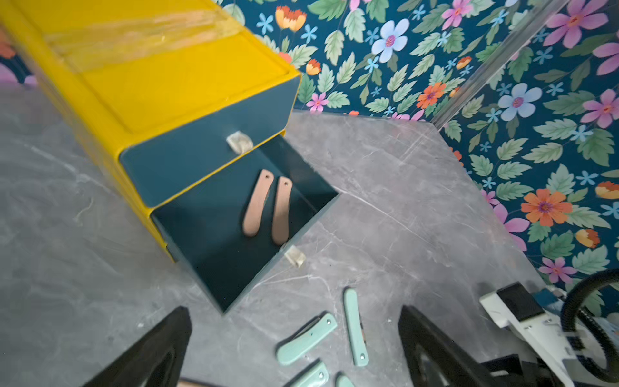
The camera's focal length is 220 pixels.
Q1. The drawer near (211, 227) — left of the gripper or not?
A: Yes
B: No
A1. A

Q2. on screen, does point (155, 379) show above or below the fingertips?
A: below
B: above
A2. A

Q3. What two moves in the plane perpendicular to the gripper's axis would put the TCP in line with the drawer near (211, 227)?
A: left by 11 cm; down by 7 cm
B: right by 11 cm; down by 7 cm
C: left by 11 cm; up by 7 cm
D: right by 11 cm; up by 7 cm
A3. A

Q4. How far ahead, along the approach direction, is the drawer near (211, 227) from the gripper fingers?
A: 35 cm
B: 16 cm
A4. B

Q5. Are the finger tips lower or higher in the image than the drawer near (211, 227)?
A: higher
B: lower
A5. B

